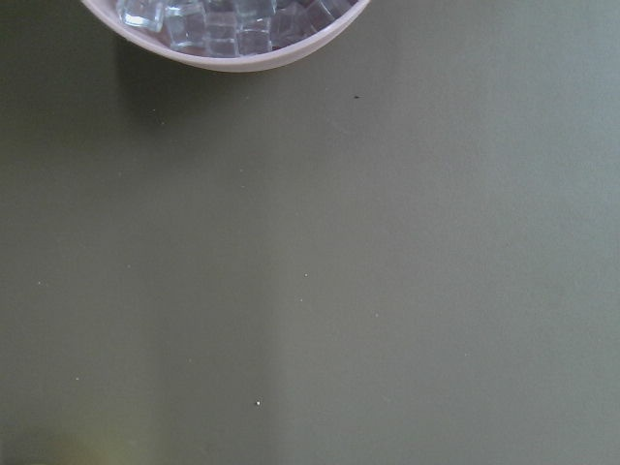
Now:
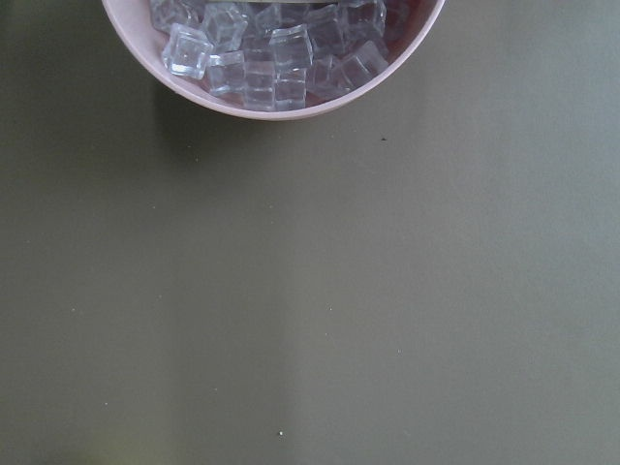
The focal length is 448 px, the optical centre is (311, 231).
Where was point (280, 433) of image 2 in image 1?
[257, 403]
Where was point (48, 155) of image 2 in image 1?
[7, 123]
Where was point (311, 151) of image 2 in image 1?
[281, 111]
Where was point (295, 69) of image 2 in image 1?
[259, 19]
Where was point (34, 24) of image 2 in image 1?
out of view
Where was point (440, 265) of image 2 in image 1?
[417, 227]
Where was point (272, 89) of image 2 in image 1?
[234, 40]
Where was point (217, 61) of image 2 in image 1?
[176, 12]
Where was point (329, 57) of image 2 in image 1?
[293, 5]
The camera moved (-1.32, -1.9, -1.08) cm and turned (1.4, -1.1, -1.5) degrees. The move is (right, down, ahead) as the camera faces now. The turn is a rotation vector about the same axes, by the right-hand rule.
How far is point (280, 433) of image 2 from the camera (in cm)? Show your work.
Same point in image 1: (257, 403)
Lens distortion: small
With the camera's turn undone = (257, 403) rotated by (-1.4, 1.1, 1.5) degrees = (261, 414)
Shift in x = 261 - 280 = -19 px
Pixels from centre = 261 - 311 = -50 px
Depth = (focal length * move right - pixels from centre * move ahead) / shift = (448 * (-1.32) - (-50) * (-1.08)) / (-19) = (-591.36 - 54) / (-19) = -645.36 / (-19) = 34.0 cm
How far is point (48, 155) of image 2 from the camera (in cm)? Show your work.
Same point in image 1: (7, 123)
Lens distortion: small
With the camera's turn undone = (7, 123) rotated by (-1.4, 1.1, 1.5) degrees = (24, 128)
Shift in y = 128 - 155 = -27 px
Pixels from centre = 128 - 231 = -103 px
Depth = (focal length * move down - pixels from centre * move ahead) / shift = (448 * (-1.9) - (-103) * (-1.08)) / (-27) = (-851.2 - 111.24) / (-27) = -962.44 / (-27) = 35.6 cm
